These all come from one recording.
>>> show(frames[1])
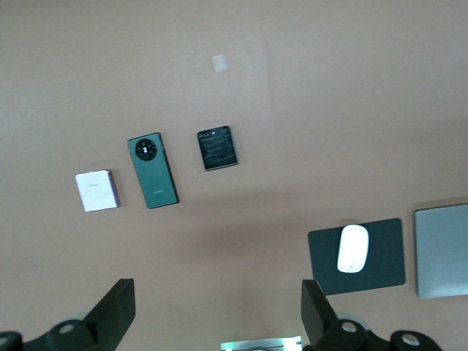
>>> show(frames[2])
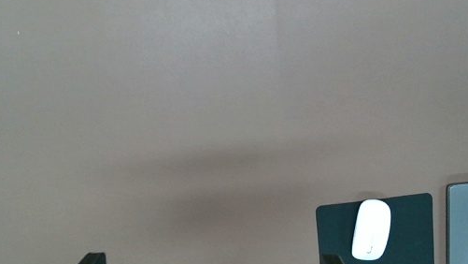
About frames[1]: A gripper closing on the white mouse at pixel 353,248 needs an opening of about 6.3 cm.
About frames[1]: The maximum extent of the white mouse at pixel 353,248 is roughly 11.2 cm.
